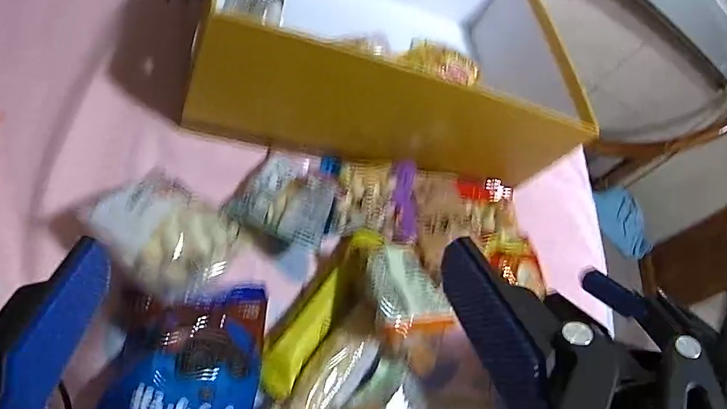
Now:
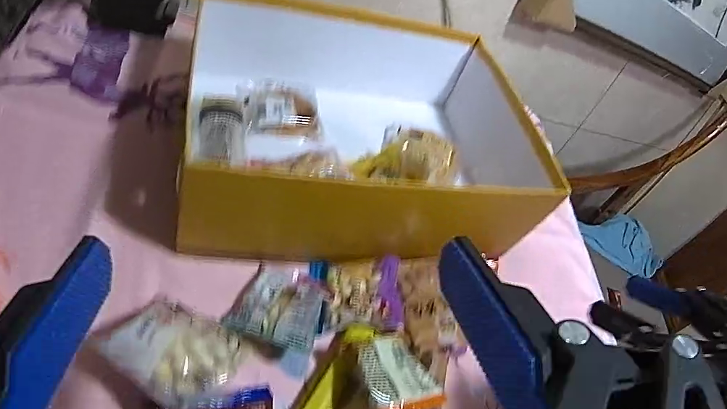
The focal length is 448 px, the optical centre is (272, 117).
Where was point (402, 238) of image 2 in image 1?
[424, 144]
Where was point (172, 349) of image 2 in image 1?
[164, 228]
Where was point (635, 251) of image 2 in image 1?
[628, 228]
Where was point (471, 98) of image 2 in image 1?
[502, 24]
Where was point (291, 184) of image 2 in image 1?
[322, 54]
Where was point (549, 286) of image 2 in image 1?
[555, 232]
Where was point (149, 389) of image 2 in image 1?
[133, 271]
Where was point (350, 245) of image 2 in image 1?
[368, 142]
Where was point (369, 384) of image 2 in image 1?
[378, 294]
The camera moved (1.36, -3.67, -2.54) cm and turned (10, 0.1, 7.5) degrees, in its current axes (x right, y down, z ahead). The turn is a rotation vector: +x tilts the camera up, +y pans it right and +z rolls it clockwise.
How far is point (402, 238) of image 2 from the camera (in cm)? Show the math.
Same point in image 1: (424, 144)
Lens distortion: too large to triangulate
Depth by eye ≈ 33.8 cm
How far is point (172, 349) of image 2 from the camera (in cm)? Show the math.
Same point in image 1: (164, 228)
Lens distortion: too large to triangulate
Depth by eye ≈ 22.9 cm
